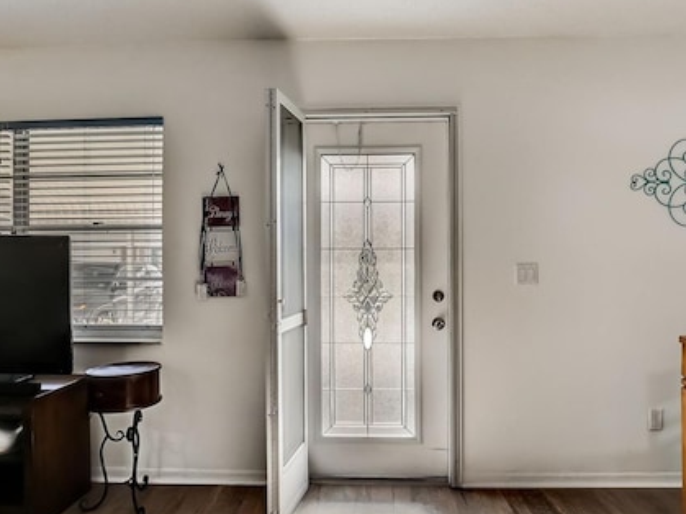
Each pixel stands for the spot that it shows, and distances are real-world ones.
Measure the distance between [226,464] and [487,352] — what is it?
62.2 inches

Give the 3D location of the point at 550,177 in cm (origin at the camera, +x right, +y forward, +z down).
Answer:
(115, 278, -44)

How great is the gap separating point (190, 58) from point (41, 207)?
3.98ft

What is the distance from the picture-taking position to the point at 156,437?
2877mm

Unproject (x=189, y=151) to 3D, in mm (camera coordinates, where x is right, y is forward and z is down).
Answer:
(-868, 2864, -598)

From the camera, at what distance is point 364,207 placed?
287 cm

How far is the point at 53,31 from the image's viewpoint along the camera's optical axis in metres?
2.74

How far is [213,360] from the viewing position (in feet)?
9.39

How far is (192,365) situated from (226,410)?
0.31 meters

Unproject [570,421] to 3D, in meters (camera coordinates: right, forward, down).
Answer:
(1.25, 2.78, 0.90)

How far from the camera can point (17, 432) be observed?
2.46m

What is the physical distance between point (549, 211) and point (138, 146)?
2.34 m

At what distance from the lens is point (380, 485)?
2.81 metres

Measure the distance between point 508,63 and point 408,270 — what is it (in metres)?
1.28

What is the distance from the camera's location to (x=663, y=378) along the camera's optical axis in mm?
2763

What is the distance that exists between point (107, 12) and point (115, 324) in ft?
5.43

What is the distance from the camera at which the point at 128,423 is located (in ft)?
9.49

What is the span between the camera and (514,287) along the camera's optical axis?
2790 mm
